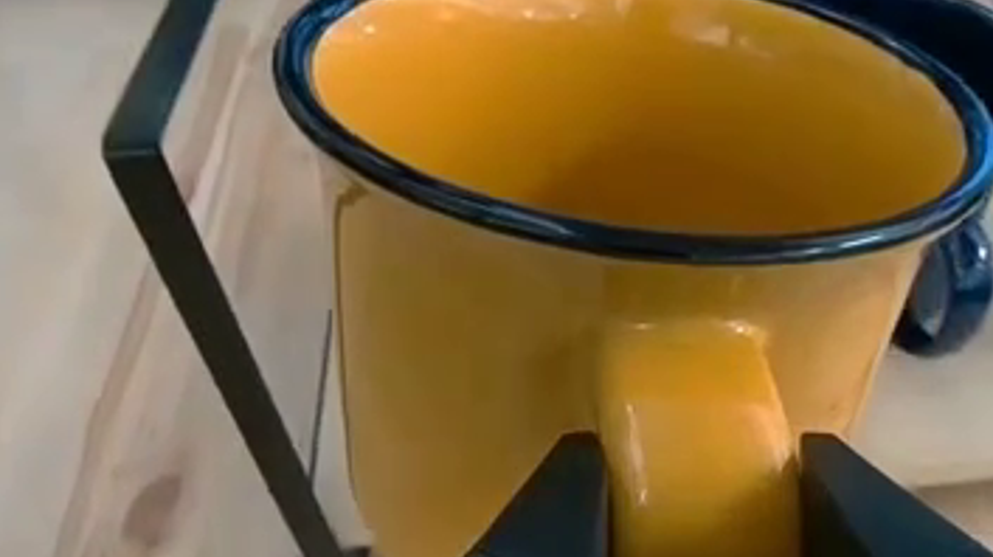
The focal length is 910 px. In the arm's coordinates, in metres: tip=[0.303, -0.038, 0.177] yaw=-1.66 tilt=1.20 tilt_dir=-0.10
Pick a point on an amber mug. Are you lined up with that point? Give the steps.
Amber mug: at (642, 195)
Where the gripper would land, going straight down: (708, 478)
Offset right in the image ≈ -0.006 m
Offset up in the image ≈ 0.088 m
Image right, in the arm's axes = (cos(yaw), sin(yaw)) = (cos(-1.66), sin(-1.66)) = (-0.089, -0.996)
Image up, in the arm's axes = (-sin(yaw), cos(yaw)) = (0.996, -0.089)
Move = offset right × image right + offset up × image up = -0.006 × (-0.089, -0.996) + 0.088 × (0.996, -0.089) = (0.088, -0.002) m
New position = tip + move = (0.303, -0.038) + (0.088, -0.002) = (0.391, -0.040) m
Distance to move = √(0.088² + (-0.002)²) = 0.088 m
Lined up (within 0.02 m)? 0.088 ≥ 0.02, so no
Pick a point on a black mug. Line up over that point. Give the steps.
Black mug: at (924, 15)
Where the gripper would land, going straight down: (708, 478)
Offset right in the image ≈ 0.097 m
Offset up in the image ≈ 0.242 m
Image right, in the arm's axes = (cos(yaw), sin(yaw)) = (cos(-1.66), sin(-1.66)) = (-0.089, -0.996)
Image up, in the arm's axes = (-sin(yaw), cos(yaw)) = (0.996, -0.089)
Move = offset right × image right + offset up × image up = 0.097 × (-0.089, -0.996) + 0.242 × (0.996, -0.089) = (0.232, -0.118) m
New position = tip + move = (0.303, -0.038) + (0.232, -0.118) = (0.535, -0.156) m
Distance to move = √(0.232² + (-0.118)²) = 0.260 m
Lined up before the move (within 0.02 m)? 0.260 ≥ 0.02, so no
